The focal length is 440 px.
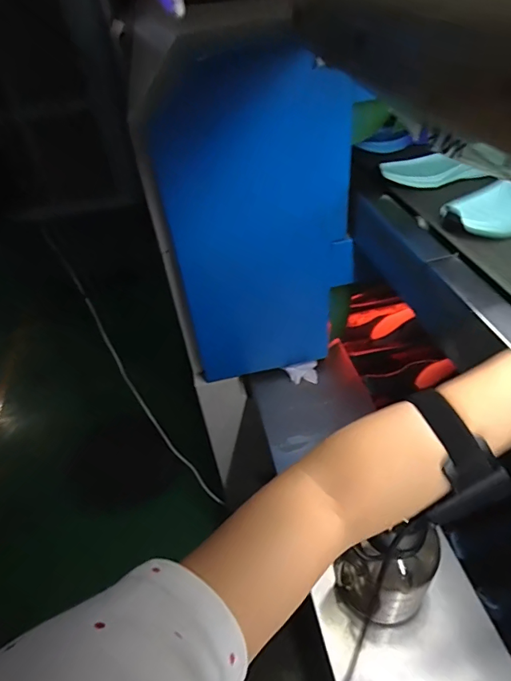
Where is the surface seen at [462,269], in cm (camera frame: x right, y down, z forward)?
(26.4, -9.1, 55.7)

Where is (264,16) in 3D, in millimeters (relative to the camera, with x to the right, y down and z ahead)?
(12, -403, 542)

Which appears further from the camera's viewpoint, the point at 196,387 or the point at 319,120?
the point at 196,387

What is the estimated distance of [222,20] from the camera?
0.525 meters

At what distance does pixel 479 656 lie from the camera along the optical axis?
60.2 centimetres

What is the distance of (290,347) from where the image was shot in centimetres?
99.5

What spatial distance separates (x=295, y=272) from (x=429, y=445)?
24.35 inches

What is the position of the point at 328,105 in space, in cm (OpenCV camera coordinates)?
(11.0, -35.2, 65.3)

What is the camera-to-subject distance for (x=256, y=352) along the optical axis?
39.41 inches

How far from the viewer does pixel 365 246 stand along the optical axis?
2.563ft

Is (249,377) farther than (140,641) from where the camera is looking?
Yes

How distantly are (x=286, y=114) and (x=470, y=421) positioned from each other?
1.760 ft

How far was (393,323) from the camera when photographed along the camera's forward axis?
1157 mm

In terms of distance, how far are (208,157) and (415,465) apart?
54.8 cm

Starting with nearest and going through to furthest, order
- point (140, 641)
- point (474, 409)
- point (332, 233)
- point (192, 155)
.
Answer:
point (140, 641), point (474, 409), point (192, 155), point (332, 233)

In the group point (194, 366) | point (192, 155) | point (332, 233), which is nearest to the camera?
point (192, 155)

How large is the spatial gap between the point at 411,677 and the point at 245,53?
0.885 m

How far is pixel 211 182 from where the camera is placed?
2.291 ft

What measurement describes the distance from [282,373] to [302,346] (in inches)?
3.28

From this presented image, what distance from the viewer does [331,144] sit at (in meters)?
0.698

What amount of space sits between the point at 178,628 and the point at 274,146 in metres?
0.661

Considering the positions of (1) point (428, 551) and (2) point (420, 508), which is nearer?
(2) point (420, 508)

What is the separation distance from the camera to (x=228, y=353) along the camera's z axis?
992 mm
